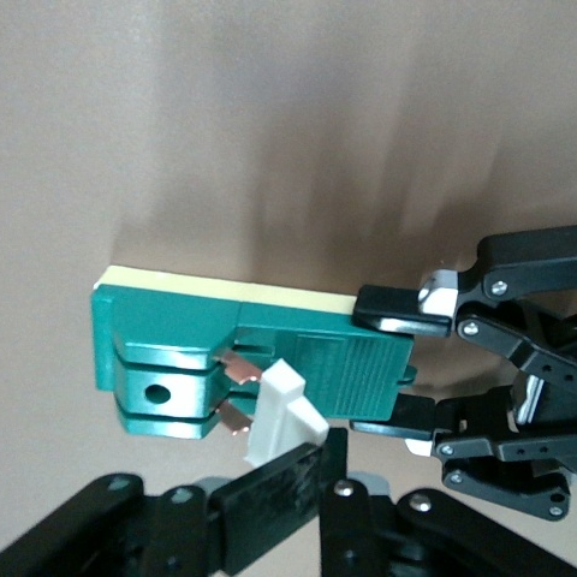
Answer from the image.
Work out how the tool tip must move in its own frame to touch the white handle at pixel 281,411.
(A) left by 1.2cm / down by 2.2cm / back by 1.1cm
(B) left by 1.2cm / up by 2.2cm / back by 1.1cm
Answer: (B)
